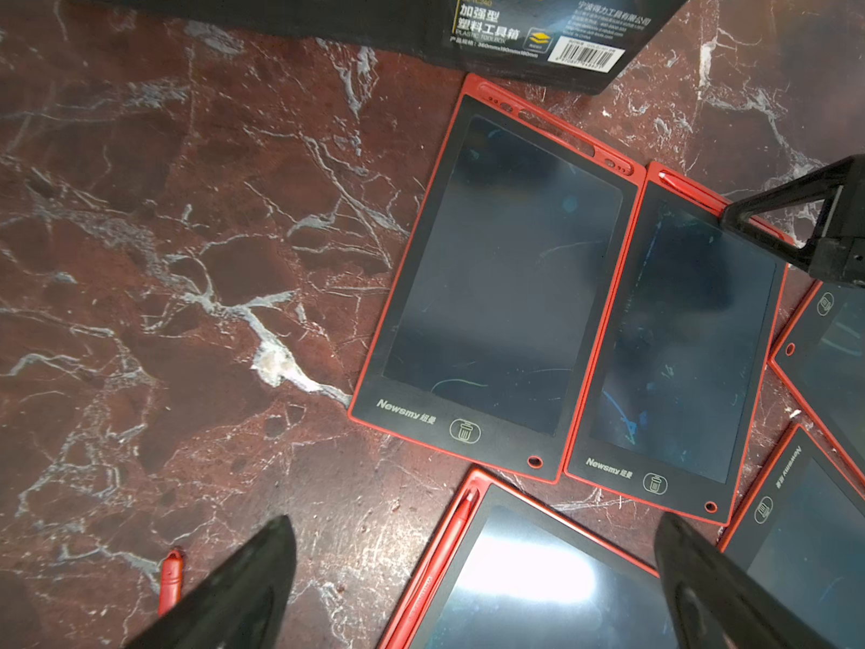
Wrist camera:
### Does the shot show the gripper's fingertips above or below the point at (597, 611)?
above

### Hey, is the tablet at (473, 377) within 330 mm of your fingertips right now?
yes

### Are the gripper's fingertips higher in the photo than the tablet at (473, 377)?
no

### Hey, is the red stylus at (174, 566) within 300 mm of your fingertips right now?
yes

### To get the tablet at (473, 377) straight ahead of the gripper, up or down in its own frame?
down

